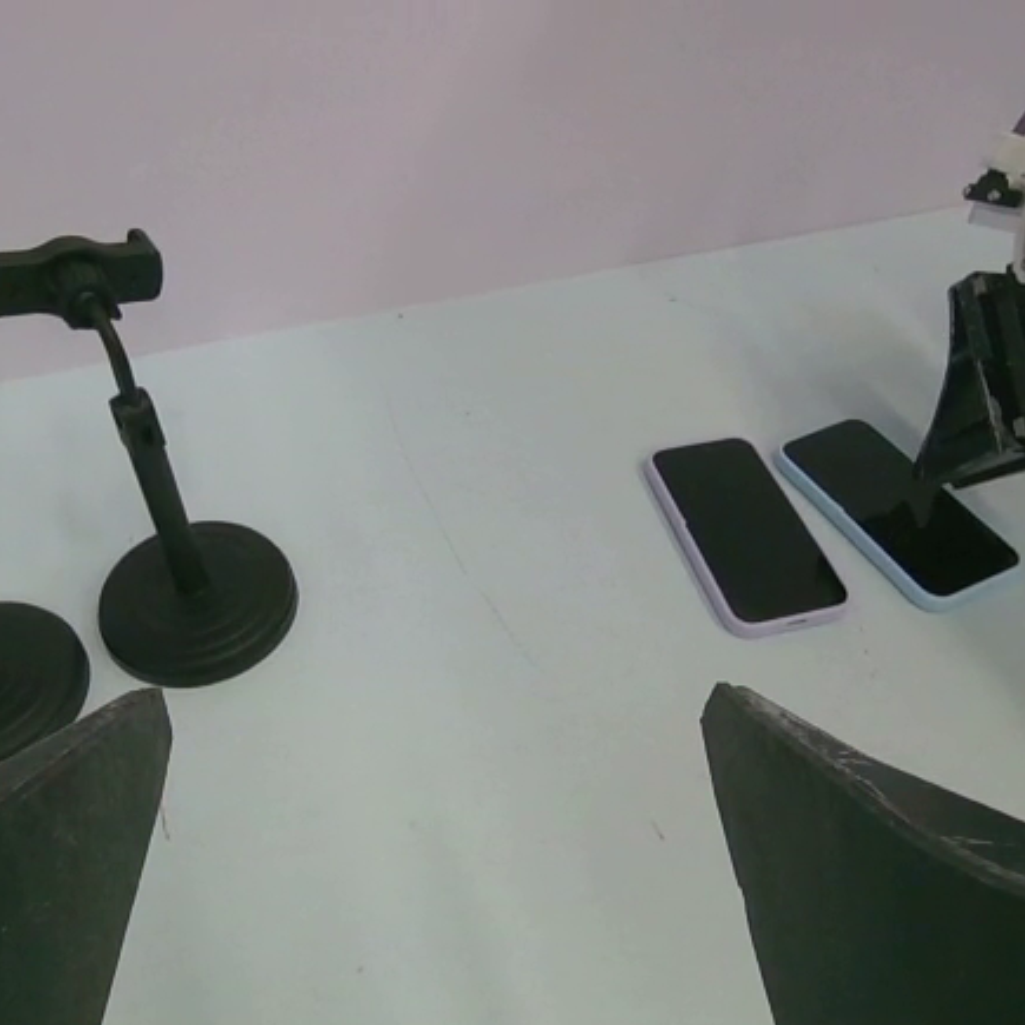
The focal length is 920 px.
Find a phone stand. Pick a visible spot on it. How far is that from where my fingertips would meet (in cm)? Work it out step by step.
Where the fingertips would meet: at (437, 682), depth ≈ 14.9 cm
Phone stand: at (196, 602), depth ≈ 51.3 cm
Ahead = object depth - fingertip depth = 51.3 - 14.9 = 36.4 cm
Right of the fingertips ≈ -13.9 cm
Down from the fingertips ≈ -0.2 cm
Distance = sqrt(ahead^2 + right^2 + down^2) = sqrt(36.4^2 + (-13.9)^2 + (-0.2)^2) = 39.0 cm
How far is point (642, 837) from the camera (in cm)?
44.0
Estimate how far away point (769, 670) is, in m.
0.50
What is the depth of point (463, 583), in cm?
54.3
